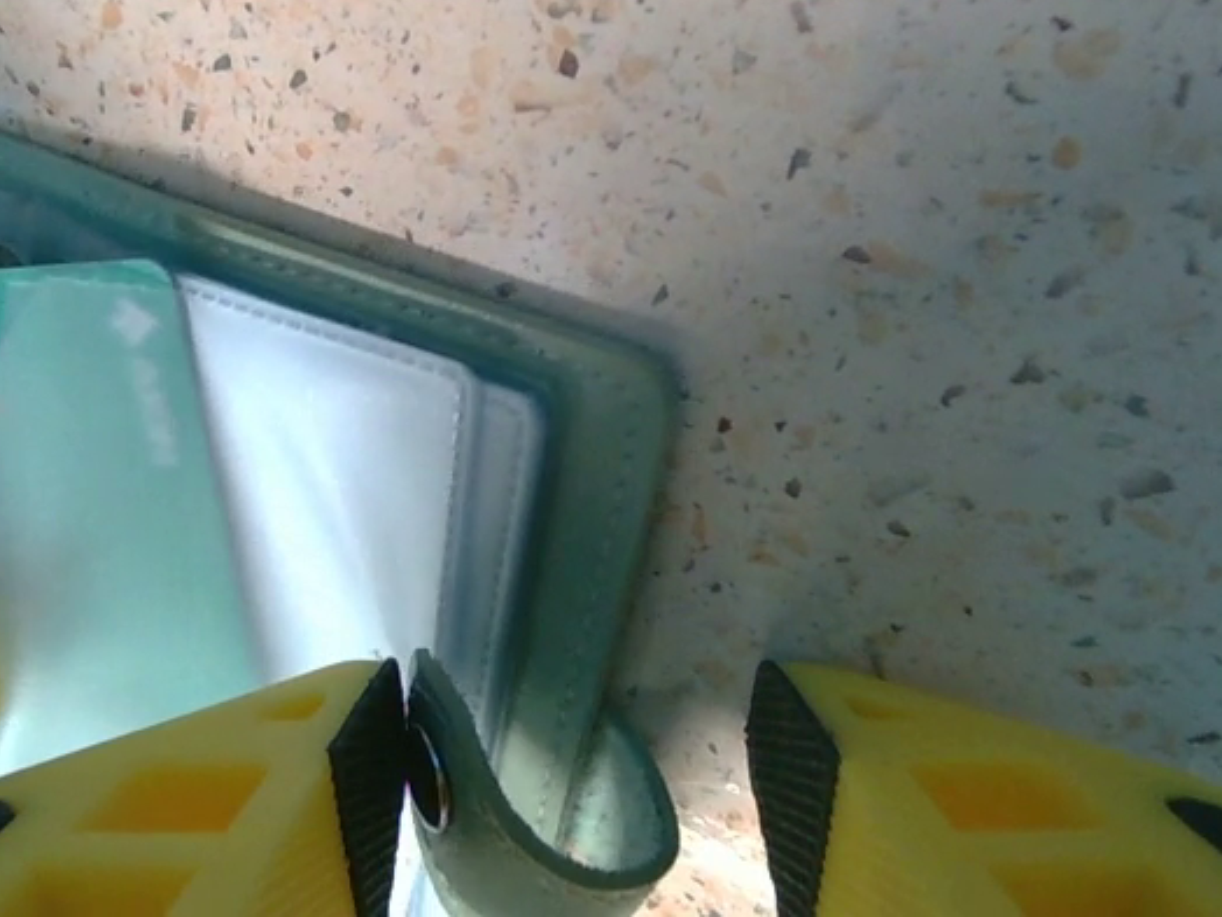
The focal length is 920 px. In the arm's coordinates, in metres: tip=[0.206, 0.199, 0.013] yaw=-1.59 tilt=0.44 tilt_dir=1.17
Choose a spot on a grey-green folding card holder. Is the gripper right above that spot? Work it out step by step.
Grey-green folding card holder: at (581, 782)
Spot straight below the gripper: (600, 677)
Gap right in the image ≈ -0.003 m
Gap up in the image ≈ -0.015 m
Image right, in the arm's axes = (cos(yaw), sin(yaw)) = (cos(-1.59), sin(-1.59)) = (-0.019, -1.000)
Image up, in the arm's axes = (-sin(yaw), cos(yaw)) = (1.000, -0.019)
Move = gap right · image right + gap up · image up = -0.003 · (-0.019, -1.000) + (-0.015) · (1.000, -0.019) = (-0.015, 0.003) m
Goal = tip + move = (0.206, 0.199) + (-0.015, 0.003) = (0.191, 0.202) m
Length of the move = √((-0.015)² + 0.003²) = 0.015 m
Lined up (within 0.02 m)? 0.015 < 0.02, so yes
